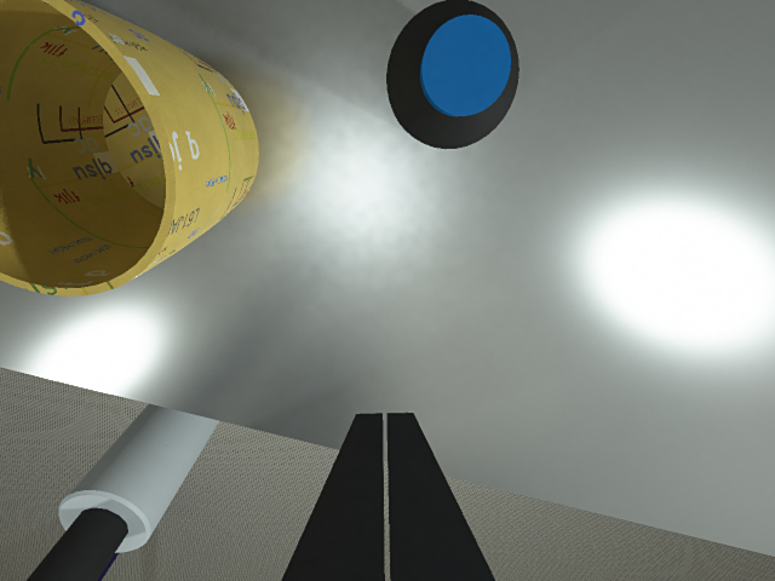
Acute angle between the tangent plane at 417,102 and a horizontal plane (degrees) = 58°
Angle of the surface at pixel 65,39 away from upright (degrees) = 4°
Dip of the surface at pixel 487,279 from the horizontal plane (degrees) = 0°
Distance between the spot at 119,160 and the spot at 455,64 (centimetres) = 24.3 cm
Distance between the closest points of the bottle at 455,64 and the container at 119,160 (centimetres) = 8.4 cm
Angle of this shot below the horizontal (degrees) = 67°
